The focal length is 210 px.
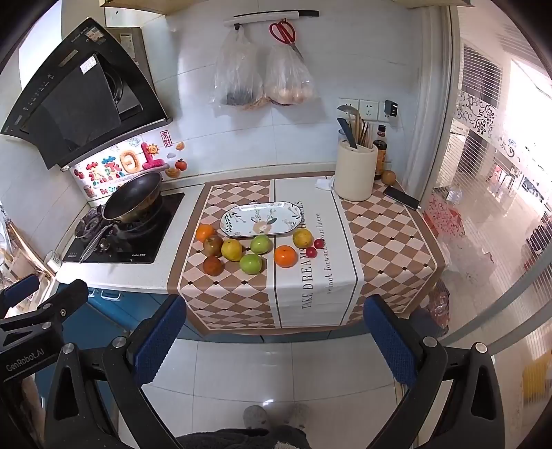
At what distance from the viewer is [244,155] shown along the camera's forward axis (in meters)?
0.890

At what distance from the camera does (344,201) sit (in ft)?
2.555

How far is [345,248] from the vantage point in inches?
24.64

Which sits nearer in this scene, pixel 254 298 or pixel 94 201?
pixel 254 298

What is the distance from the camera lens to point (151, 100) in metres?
0.567

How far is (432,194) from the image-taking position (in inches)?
29.02

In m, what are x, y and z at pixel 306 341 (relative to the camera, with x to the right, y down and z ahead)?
(0.193, 0.638, 1.150)

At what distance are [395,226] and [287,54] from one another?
0.700m

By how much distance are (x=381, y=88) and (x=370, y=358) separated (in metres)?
1.390

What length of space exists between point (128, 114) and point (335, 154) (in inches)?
35.87

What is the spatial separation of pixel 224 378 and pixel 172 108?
1.410m

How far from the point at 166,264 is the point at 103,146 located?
64.7cm

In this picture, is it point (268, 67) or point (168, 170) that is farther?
point (168, 170)

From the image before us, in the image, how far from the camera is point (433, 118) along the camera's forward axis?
22.46 inches

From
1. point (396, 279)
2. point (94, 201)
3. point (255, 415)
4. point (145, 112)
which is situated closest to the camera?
point (396, 279)

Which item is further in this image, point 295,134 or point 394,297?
point 295,134

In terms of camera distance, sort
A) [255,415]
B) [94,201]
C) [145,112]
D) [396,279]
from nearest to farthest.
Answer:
[396,279] < [145,112] < [255,415] < [94,201]

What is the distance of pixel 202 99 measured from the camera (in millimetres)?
685

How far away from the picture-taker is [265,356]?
43.57 inches

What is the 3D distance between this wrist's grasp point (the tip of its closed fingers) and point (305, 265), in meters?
0.480

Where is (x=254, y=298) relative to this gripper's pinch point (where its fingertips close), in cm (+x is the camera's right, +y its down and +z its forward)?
(-5.9, 14.9, 46.6)

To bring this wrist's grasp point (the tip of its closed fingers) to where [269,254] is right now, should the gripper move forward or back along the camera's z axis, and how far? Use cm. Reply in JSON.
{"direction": "forward", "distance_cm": 51.1}

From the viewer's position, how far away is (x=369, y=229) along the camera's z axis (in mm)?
668

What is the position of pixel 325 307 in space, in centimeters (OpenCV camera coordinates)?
(16.3, 23.0, 63.8)

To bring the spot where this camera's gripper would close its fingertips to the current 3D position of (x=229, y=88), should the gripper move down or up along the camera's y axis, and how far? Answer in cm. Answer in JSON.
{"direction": "up", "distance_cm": 51.2}

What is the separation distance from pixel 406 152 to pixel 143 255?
1228 mm

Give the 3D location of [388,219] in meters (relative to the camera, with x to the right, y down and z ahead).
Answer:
(0.412, -0.053, 0.690)
